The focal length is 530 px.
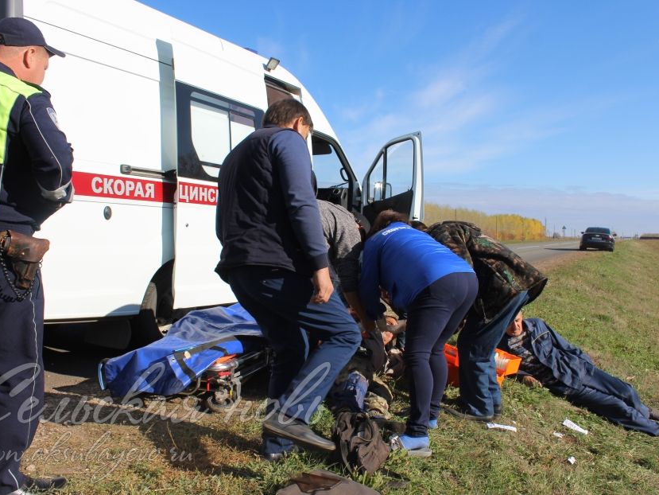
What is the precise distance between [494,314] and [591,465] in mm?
1091

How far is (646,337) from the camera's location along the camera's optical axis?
8.57 meters

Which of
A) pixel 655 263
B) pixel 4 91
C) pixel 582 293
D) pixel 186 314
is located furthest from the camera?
pixel 655 263

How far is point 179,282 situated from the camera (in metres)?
4.39

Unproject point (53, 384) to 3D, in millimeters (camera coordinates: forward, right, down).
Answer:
(3855, -1991, 990)

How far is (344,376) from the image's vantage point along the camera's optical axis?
12.1 feet

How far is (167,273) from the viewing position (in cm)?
447

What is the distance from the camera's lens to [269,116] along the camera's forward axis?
2750mm

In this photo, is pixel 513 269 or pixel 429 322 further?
pixel 513 269

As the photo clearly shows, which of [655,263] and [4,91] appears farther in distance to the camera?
[655,263]

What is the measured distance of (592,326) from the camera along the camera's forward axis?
26.3 ft

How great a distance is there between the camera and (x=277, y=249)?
249 cm

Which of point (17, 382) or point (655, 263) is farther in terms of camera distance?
point (655, 263)

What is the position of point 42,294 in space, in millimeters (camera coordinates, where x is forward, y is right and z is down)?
(2250, -1209, 196)

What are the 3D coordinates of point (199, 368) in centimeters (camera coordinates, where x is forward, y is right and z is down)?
(334, -81, 76)

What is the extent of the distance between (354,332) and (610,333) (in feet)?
21.9

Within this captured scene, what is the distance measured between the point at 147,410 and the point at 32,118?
6.41ft

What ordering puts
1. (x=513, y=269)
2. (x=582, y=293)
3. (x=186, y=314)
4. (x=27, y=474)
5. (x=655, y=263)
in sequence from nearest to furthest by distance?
1. (x=27, y=474)
2. (x=513, y=269)
3. (x=186, y=314)
4. (x=582, y=293)
5. (x=655, y=263)

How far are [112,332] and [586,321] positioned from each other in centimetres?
702

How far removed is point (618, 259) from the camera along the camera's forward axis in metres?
23.3

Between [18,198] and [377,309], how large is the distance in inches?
78.1

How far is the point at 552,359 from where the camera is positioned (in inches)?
181

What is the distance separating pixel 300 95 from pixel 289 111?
337 centimetres
